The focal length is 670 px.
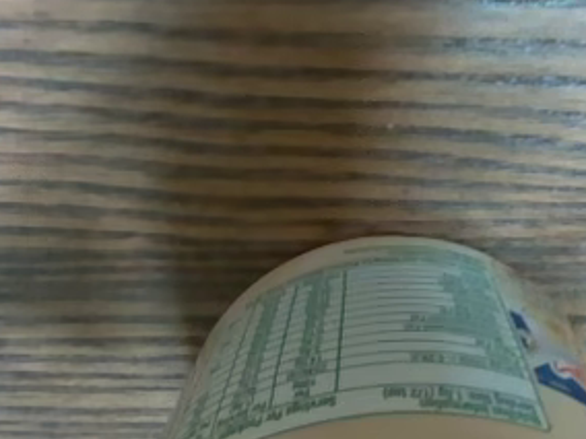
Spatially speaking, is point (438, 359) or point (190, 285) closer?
point (438, 359)

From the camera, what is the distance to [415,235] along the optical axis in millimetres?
105

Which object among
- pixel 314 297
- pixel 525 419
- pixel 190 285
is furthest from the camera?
pixel 190 285

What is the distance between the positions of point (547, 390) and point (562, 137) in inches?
1.73

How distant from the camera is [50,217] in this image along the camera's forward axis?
4.38 inches

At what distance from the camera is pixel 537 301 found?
9.4cm

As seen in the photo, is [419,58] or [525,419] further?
[419,58]

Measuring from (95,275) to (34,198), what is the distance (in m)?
0.015

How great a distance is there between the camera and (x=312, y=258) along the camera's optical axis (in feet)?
0.340

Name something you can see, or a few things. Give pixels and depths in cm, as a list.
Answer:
- small bottle (378, 386): 6.8 cm

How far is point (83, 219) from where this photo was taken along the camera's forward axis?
0.111m

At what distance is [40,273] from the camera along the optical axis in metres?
0.115

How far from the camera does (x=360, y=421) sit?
0.207 feet

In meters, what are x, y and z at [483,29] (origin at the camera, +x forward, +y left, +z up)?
(0.094, -0.027, 0.027)

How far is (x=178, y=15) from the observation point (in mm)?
99

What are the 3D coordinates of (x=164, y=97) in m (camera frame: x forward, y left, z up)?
(0.103, 0.018, 0.018)

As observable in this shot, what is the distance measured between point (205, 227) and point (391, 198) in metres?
0.030

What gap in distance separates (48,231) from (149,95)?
2.8cm
